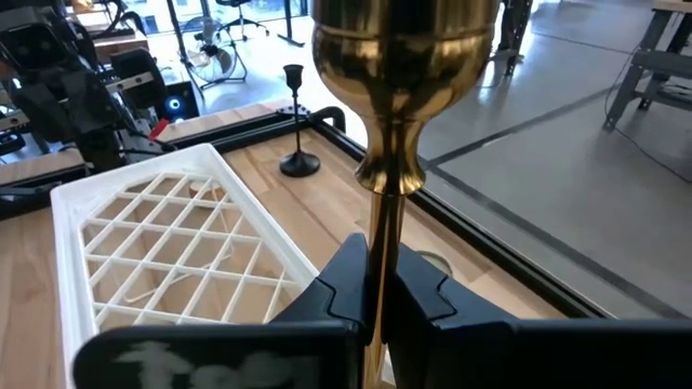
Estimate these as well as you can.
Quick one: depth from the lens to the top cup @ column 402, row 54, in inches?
2.3 inches

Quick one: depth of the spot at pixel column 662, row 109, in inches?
113.4 inches

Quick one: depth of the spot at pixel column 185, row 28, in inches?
142.5 inches

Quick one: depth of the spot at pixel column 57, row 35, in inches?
13.8 inches

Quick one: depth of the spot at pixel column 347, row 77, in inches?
2.6 inches

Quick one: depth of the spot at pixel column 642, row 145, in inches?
95.9 inches

